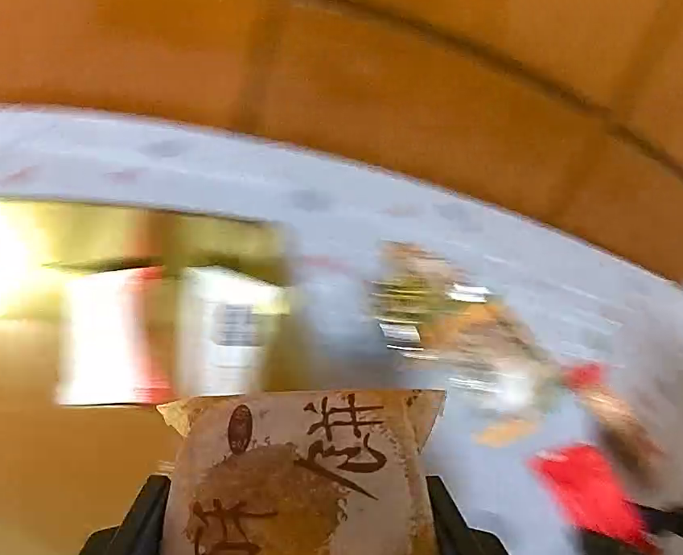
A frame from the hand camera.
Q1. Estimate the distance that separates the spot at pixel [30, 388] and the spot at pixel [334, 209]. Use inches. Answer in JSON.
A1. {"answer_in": 11.4}

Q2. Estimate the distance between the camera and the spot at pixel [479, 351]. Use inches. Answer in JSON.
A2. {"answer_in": 12.7}

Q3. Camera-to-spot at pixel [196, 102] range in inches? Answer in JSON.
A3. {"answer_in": 18.4}

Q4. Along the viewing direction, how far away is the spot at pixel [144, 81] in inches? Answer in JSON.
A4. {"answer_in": 17.4}

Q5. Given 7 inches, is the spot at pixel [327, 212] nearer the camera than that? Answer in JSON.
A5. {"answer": false}

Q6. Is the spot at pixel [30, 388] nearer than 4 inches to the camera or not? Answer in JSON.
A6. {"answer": false}

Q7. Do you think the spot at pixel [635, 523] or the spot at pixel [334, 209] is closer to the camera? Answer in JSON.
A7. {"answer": "spot at pixel [635, 523]"}

